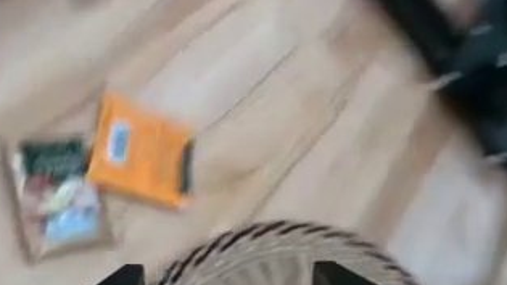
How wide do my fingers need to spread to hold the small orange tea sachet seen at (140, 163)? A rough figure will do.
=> Maybe 0.07 m.
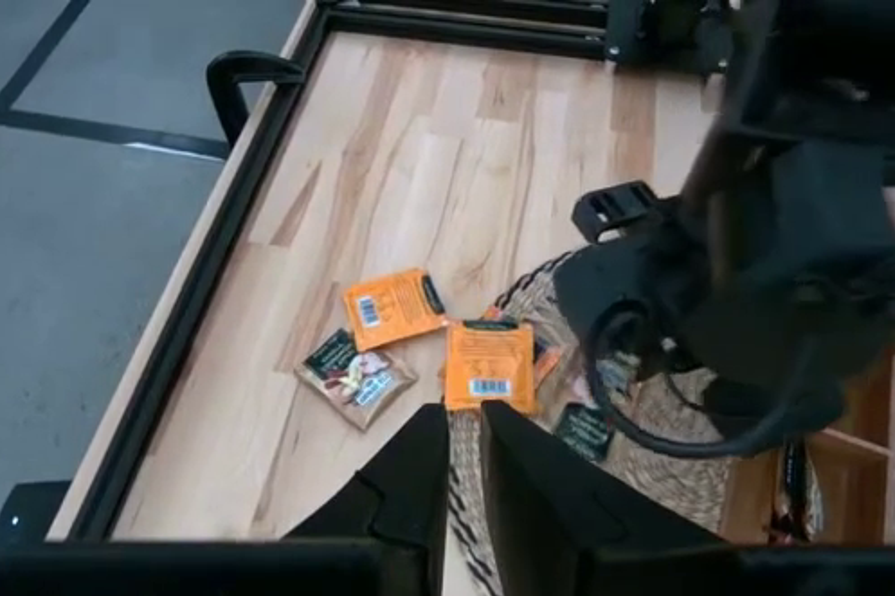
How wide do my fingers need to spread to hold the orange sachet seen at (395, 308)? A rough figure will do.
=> Maybe 0.07 m.
